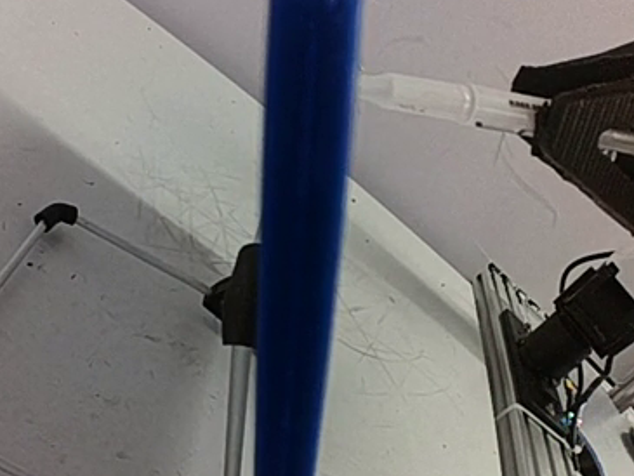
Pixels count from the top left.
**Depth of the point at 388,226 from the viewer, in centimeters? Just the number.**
70.8

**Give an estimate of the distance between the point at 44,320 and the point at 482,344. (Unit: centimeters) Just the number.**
48.9

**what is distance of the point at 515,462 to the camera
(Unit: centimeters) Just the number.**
45.2

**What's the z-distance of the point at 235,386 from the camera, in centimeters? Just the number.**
30.5

